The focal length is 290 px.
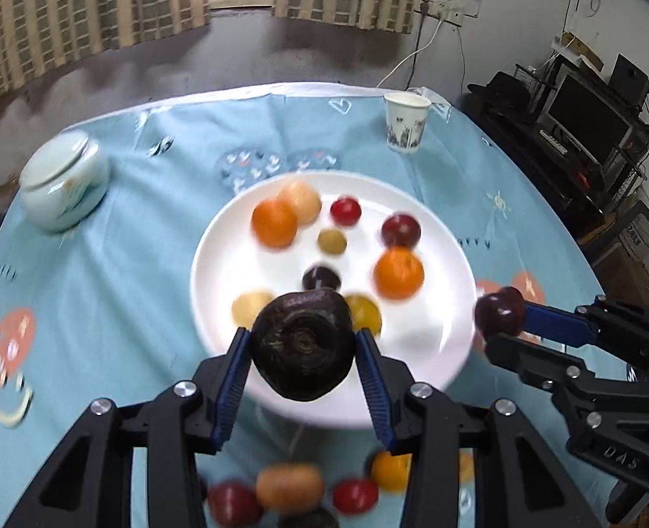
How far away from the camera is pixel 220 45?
0.703m

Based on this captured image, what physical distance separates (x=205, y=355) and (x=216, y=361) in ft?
0.464

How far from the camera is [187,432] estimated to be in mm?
61

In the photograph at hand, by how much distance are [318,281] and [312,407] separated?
97mm

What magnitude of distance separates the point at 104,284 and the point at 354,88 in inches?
21.77

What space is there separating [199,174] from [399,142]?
0.942ft

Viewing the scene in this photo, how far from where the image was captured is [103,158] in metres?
0.277

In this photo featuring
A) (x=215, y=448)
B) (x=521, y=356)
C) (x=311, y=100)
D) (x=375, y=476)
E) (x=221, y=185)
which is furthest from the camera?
(x=311, y=100)

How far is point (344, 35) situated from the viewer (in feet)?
2.580

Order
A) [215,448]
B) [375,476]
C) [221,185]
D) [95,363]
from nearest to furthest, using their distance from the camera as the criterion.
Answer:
[215,448], [375,476], [95,363], [221,185]

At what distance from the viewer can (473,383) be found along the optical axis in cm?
22.9

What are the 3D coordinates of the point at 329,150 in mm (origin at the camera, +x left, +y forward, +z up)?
(-9, 389, 158)

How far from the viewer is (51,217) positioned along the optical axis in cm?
22.3

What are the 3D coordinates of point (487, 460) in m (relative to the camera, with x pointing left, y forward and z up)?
(-0.045, 0.057, -0.053)

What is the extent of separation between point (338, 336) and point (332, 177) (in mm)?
233

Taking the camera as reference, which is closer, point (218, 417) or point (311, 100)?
point (218, 417)

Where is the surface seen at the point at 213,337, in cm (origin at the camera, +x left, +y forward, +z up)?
(8.0, 19.7, -5.4)

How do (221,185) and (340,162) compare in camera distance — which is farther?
(340,162)

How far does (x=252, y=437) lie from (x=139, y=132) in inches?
18.19

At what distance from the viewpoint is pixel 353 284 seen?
0.877 ft

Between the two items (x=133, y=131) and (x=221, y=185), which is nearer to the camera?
(x=221, y=185)

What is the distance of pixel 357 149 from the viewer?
39.8cm

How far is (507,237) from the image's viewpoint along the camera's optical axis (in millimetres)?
338
